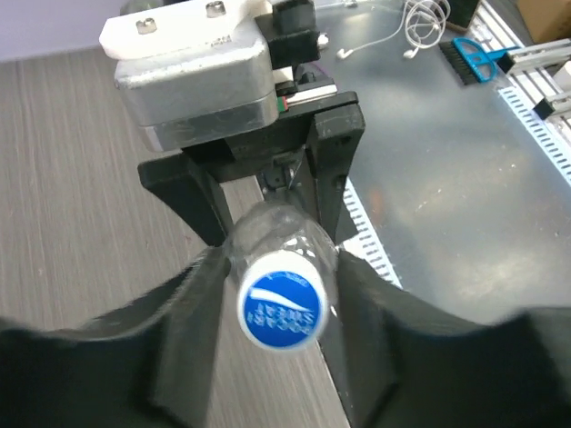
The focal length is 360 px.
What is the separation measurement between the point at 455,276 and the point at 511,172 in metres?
0.214

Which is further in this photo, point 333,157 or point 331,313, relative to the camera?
point 331,313

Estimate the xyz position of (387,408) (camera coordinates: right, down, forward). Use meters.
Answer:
(0.023, 0.043, 0.079)

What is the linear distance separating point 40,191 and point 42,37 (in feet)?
0.949

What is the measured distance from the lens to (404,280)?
0.461 meters

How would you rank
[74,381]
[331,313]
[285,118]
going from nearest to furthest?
1. [74,381]
2. [285,118]
3. [331,313]

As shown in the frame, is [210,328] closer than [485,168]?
Yes

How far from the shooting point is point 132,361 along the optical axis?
6.1 cm

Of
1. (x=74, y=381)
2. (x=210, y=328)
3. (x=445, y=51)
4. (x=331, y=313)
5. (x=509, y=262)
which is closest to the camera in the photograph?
(x=74, y=381)

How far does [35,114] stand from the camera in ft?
1.727

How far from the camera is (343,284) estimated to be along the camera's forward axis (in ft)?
0.438

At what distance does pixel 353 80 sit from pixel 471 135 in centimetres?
21.5

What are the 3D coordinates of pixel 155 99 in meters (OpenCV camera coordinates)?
(-0.035, -0.031, 0.096)

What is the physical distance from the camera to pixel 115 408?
0.060 metres

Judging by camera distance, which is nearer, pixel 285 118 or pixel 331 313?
pixel 285 118

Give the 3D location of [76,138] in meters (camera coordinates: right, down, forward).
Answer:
(-0.302, -0.109, 0.515)

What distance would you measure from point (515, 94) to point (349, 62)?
303 millimetres

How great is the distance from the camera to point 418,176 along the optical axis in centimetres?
53.4

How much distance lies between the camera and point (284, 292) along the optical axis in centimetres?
11.1

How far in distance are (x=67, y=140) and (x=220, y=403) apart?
16.39 inches

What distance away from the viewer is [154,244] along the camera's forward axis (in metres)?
0.456

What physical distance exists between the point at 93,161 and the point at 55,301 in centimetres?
19.6

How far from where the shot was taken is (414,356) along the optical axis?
0.062 metres
